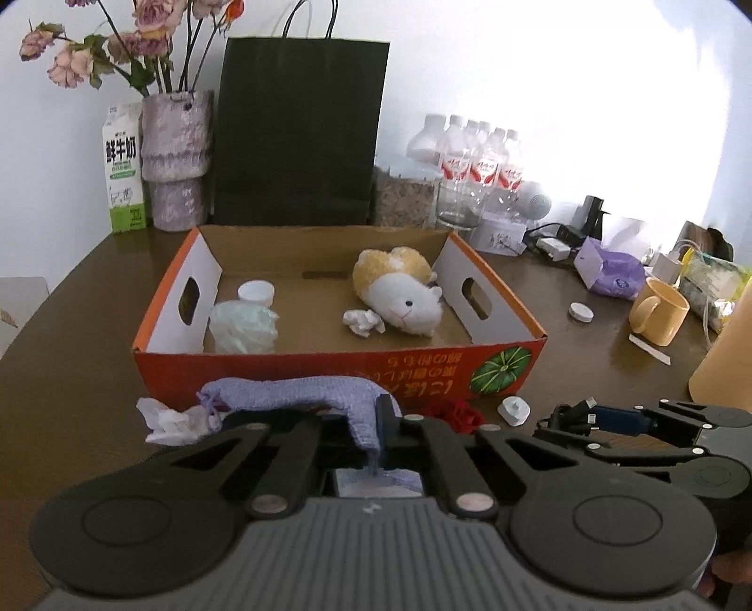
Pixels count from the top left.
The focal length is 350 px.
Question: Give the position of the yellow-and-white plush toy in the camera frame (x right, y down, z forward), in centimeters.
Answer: (1.8, -3.3, 36.2)

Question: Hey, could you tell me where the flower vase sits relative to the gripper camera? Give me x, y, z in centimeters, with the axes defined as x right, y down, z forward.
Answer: (-30.2, -29.6, 41.7)

